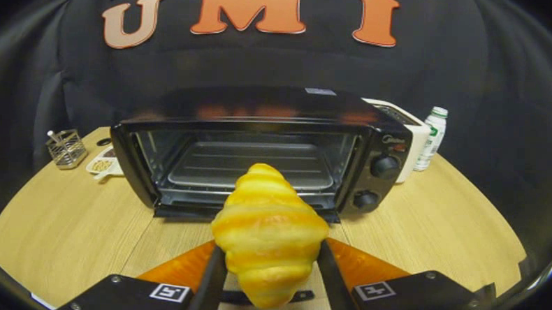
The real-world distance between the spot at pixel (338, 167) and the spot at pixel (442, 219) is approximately 27.9 cm.
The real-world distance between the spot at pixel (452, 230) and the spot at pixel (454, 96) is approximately 66.3 cm.
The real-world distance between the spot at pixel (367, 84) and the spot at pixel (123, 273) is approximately 83.0 cm.
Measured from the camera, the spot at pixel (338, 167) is 32.5 cm away.
